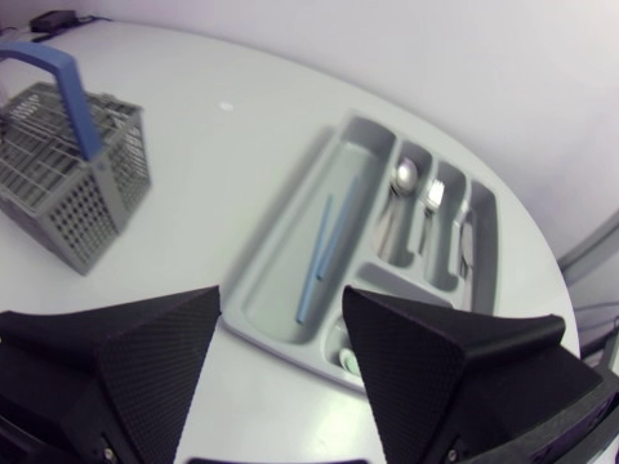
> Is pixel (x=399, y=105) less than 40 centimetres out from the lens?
No
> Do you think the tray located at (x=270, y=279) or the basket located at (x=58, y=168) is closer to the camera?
The basket, by the look of it.
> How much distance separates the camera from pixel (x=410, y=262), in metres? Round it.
Maybe 0.31 metres.
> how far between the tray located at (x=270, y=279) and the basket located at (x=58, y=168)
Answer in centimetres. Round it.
About 23 centimetres apart.
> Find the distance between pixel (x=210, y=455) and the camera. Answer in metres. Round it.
Somewhere near 0.19 metres.
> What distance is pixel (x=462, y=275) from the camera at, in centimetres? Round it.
Roughly 36 centimetres.
